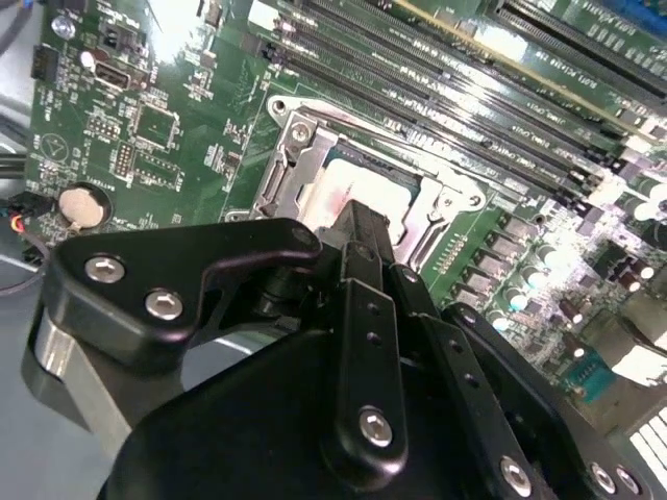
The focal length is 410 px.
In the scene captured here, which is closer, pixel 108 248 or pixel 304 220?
pixel 108 248

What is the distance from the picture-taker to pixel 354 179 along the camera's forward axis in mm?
176

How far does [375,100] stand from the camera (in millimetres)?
167

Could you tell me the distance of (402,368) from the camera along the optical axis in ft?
0.309

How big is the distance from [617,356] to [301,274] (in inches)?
6.53

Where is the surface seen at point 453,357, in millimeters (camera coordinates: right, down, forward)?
(27, 25, 92)

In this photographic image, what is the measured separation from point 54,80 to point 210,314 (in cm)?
14.1

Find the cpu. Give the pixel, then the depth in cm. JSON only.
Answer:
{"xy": [349, 189], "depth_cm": 17.8}

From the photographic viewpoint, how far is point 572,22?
153mm

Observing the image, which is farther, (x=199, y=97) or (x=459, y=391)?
(x=199, y=97)

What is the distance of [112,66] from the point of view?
0.510ft

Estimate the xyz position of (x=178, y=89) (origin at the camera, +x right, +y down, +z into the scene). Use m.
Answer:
(-0.063, -0.065, 0.170)

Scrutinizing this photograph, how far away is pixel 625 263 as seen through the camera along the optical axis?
187 mm

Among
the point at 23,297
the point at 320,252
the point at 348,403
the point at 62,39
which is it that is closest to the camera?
the point at 348,403

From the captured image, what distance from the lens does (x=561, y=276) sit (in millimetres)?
202

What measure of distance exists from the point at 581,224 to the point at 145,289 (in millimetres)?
189

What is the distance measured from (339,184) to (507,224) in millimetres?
77

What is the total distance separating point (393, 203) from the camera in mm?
181
